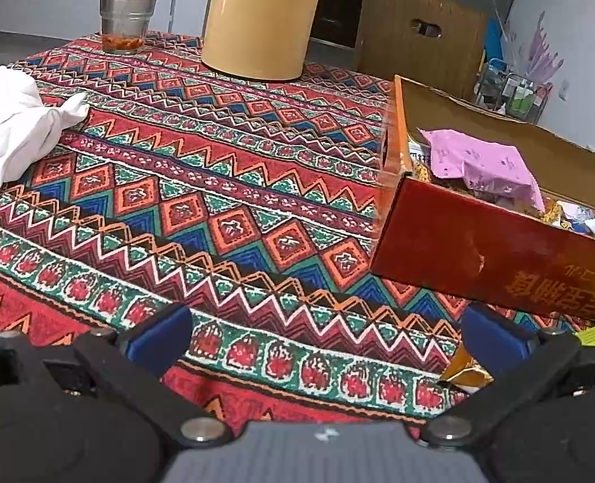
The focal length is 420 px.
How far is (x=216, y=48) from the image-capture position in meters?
0.480

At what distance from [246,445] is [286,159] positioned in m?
0.298

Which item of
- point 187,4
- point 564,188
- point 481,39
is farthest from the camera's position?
point 187,4

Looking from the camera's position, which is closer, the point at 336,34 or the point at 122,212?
the point at 122,212

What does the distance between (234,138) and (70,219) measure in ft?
0.558

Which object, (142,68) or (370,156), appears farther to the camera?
(142,68)

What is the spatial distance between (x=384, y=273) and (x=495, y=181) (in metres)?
0.098

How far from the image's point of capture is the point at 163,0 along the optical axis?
2.322 meters

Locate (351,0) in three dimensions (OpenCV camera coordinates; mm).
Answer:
(552, -2602, 4018)

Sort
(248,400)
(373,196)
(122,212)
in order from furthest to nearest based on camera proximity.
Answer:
(373,196) → (122,212) → (248,400)

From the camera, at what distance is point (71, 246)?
0.213m

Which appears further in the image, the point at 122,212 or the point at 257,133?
the point at 257,133

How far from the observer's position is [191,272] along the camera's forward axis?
22.1cm

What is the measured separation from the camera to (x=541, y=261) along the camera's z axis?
218 mm

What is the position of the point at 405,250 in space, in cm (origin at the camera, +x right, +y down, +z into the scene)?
(6.1, 0.6, 23.4)

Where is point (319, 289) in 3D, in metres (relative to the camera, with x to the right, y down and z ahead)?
(0.012, 0.027, 0.233)

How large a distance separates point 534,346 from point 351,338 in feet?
0.393

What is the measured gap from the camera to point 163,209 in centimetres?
25.7

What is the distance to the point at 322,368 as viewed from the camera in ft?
0.626

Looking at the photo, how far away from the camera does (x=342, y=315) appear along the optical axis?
0.220 metres

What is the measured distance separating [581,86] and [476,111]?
157.4cm

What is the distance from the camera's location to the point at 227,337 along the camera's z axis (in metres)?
0.194

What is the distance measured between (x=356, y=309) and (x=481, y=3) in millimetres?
3004
